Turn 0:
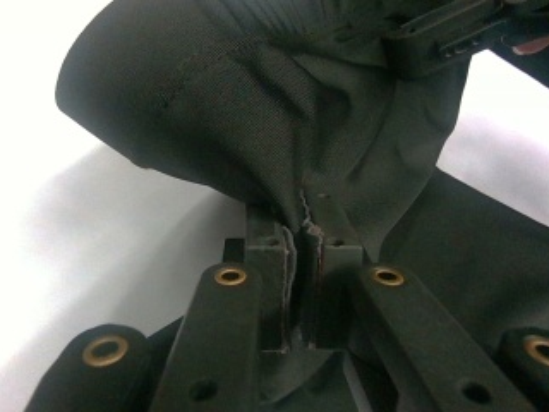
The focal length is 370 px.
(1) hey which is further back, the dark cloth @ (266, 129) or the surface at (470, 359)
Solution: the dark cloth @ (266, 129)
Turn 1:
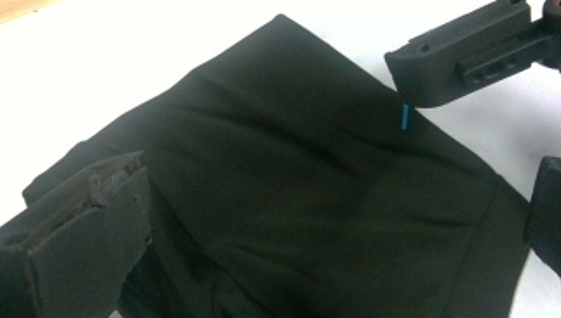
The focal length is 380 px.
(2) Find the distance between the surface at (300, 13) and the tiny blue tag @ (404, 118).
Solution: 12.5cm
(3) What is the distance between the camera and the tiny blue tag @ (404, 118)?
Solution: 24.7cm
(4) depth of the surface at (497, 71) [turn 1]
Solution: 11.1cm
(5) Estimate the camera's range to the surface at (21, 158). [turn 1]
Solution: 20.5cm
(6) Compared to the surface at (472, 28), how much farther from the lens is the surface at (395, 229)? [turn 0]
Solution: 7.0cm
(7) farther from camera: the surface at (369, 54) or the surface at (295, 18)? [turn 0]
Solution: the surface at (369, 54)
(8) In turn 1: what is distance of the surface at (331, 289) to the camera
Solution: 17.8cm
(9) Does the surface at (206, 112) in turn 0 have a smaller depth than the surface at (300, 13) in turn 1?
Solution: yes
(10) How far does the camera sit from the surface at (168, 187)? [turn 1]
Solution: 19.7cm
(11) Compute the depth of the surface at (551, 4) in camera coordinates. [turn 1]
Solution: 10.0cm
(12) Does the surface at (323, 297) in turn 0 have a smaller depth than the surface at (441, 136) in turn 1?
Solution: yes
